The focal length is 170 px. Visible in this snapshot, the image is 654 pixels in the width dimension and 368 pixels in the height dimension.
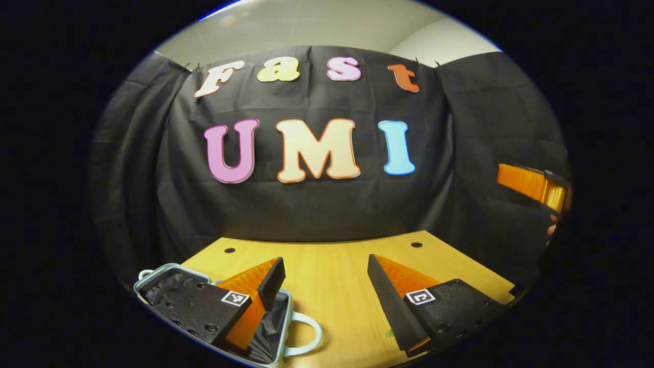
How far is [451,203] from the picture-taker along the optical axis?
675mm

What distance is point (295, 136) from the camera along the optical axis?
625 millimetres

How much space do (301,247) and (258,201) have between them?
29.6 cm

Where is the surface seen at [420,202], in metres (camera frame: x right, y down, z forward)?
(0.474, 0.088, 0.726)

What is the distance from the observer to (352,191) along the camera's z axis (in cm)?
69.0

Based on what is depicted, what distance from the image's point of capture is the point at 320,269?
494mm

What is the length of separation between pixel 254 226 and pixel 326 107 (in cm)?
69.1

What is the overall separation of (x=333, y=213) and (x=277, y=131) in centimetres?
46.7

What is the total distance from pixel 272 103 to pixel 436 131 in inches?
32.06

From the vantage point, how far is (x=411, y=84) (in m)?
0.648

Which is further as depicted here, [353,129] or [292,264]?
[353,129]

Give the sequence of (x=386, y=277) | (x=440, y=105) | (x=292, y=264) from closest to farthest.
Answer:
(x=386, y=277) → (x=292, y=264) → (x=440, y=105)

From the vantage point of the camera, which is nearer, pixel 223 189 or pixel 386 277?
pixel 386 277

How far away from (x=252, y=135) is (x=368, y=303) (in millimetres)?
776

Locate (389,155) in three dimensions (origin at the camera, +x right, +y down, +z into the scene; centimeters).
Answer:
(27.7, -16.2, 67.8)

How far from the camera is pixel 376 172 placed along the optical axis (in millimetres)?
685

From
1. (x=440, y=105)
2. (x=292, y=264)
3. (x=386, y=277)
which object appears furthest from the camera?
(x=440, y=105)

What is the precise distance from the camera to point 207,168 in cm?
61.8

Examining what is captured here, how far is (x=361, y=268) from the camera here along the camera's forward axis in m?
0.489

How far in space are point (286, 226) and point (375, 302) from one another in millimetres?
517

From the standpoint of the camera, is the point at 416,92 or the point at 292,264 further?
the point at 416,92

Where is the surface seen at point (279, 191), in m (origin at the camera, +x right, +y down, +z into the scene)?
(-0.199, 0.020, 0.664)

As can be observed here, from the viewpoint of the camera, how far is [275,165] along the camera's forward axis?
25.42 inches
